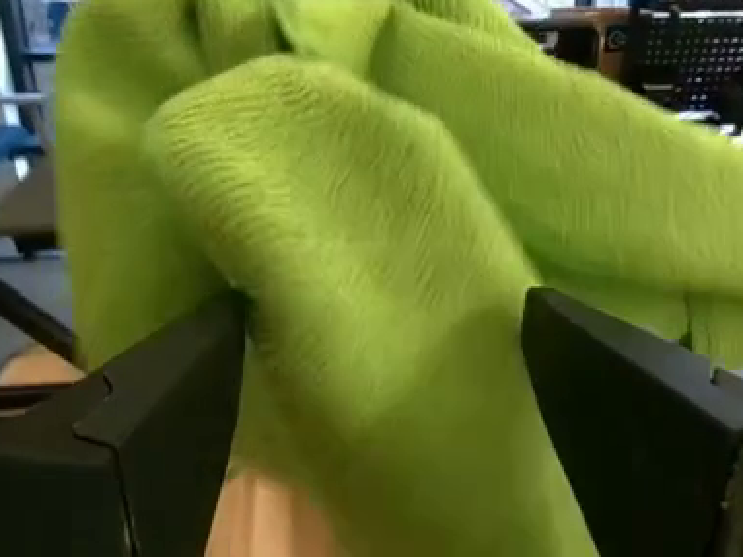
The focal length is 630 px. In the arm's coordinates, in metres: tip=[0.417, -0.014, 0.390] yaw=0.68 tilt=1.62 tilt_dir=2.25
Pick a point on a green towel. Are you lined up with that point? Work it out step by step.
Green towel: at (335, 150)
Going straight down, the gripper lands at: (393, 356)
Offset right in the image ≈ -0.009 m
Offset up in the image ≈ 0.015 m
Image right, in the arm's axes = (cos(yaw), sin(yaw)) = (cos(0.68), sin(0.68)) = (0.778, 0.629)
Image up, in the arm's axes = (-sin(yaw), cos(yaw)) = (-0.629, 0.778)
Move = offset right · image right + offset up · image up = -0.009 · (0.778, 0.629) + 0.015 · (-0.629, 0.778) = (-0.016, 0.006) m
Target = tip + move = (0.417, -0.014) + (-0.016, 0.006) = (0.401, -0.008) m
Length of the move = √((-0.016)² + 0.006²) = 0.017 m
Lined up (within 0.02 m)? 0.017 < 0.02, so yes
